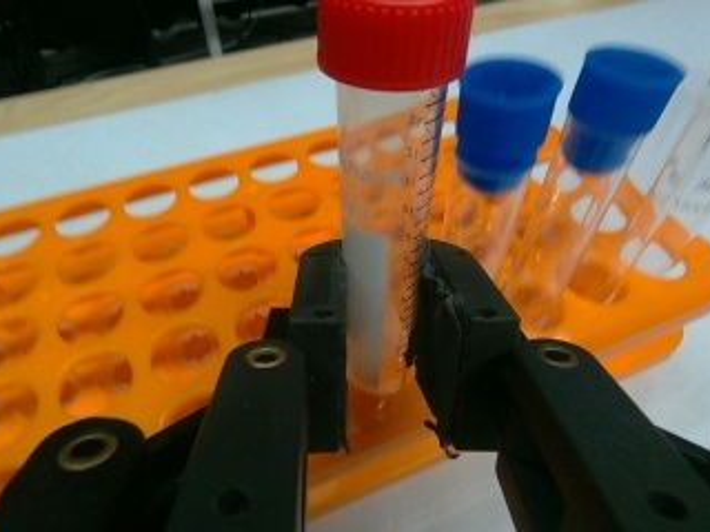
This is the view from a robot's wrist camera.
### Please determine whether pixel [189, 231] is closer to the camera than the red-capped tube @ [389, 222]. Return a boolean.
false

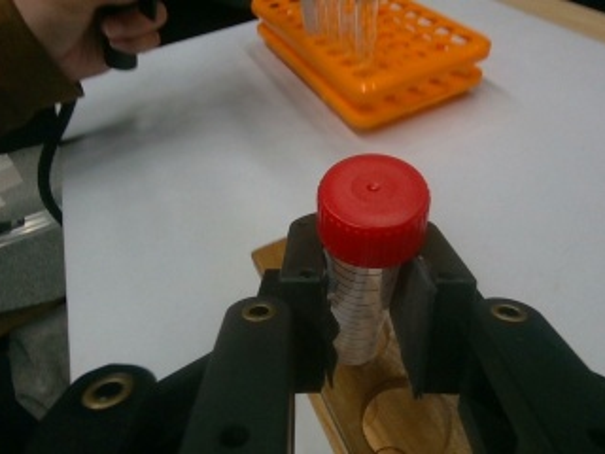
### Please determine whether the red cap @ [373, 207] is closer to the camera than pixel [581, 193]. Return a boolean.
true

